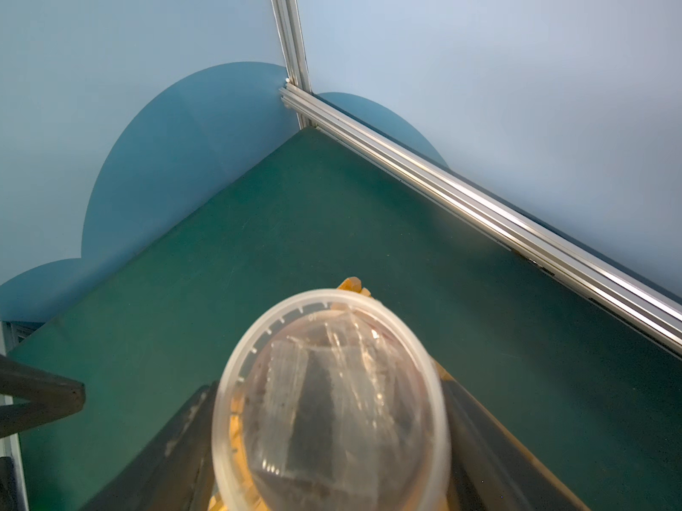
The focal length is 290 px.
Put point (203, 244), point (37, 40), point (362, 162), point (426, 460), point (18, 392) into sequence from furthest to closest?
1. point (362, 162)
2. point (203, 244)
3. point (37, 40)
4. point (18, 392)
5. point (426, 460)

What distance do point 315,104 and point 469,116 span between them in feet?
1.02

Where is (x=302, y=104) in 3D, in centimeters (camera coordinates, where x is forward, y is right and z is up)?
(58.8, -8.3, 29.9)

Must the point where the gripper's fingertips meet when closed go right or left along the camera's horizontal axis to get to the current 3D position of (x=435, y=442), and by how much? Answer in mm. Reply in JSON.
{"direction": "right", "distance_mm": 33}

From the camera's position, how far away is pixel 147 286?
50.3 centimetres

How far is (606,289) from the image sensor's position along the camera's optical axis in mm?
381

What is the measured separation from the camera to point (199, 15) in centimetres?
42.7

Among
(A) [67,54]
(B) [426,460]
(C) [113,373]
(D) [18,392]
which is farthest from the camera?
(C) [113,373]

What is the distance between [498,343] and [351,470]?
0.40 m

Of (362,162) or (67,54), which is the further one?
(362,162)

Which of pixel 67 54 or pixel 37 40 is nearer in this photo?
pixel 37 40

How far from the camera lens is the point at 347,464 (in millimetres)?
85

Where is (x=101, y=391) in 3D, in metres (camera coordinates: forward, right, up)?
(0.423, -0.370, -0.195)

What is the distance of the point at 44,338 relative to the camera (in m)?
0.47

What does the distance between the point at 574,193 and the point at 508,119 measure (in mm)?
116

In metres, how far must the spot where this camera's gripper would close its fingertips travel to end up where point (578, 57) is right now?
0.38

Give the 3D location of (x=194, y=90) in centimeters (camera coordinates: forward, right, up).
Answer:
(48.2, -26.6, 27.8)

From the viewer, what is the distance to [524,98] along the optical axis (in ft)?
1.12

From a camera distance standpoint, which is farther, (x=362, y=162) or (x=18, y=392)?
(x=362, y=162)

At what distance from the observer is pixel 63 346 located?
45.9 centimetres

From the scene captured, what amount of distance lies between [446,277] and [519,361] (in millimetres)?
136

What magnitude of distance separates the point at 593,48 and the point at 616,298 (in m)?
0.27

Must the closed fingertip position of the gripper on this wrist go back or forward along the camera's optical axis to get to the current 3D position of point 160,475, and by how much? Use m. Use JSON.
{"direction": "back", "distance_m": 0.033}

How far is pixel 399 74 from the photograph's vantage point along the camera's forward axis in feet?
1.44

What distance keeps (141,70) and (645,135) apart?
64.0cm

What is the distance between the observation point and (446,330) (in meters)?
0.43

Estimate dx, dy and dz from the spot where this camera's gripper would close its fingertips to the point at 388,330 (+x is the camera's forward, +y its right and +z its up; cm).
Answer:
(0.3, 2.3, 2.2)
